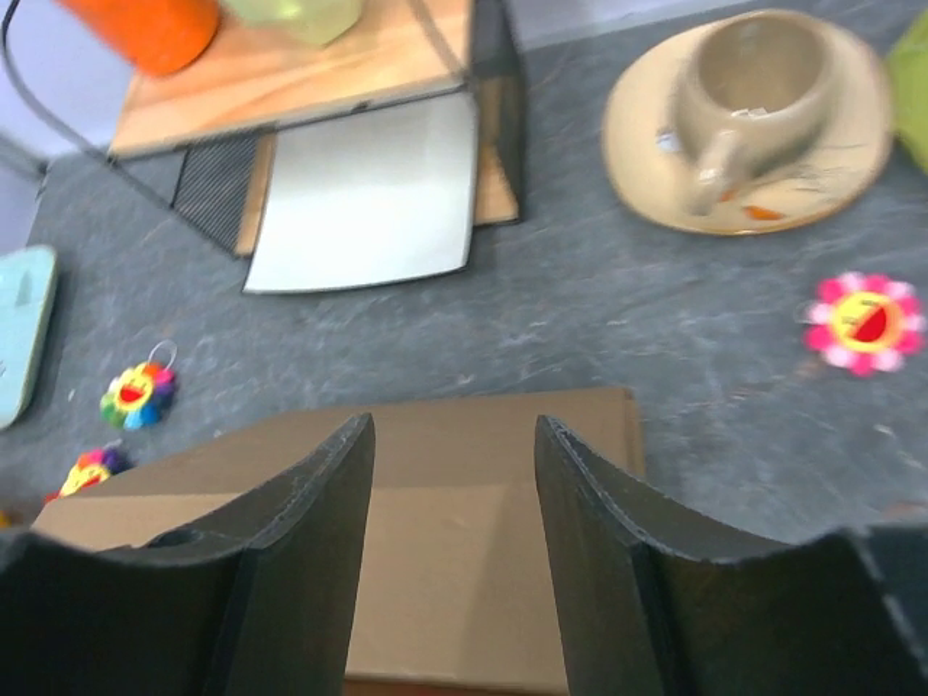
**The flower toy near [864, 318], left or right of the fingertips, and how much? Roughly is fine.**
26 cm right

**Are the gripper fingertips closer than 20 cm to the mug near [751, 97]?**
No

**Determine whether the box near [456, 598] is within 8 cm of the end-effector fingertips.**
Yes

**Where along the depth axis is the flower toy near [864, 318], counting from the camera? Roughly is fine.**
36 cm

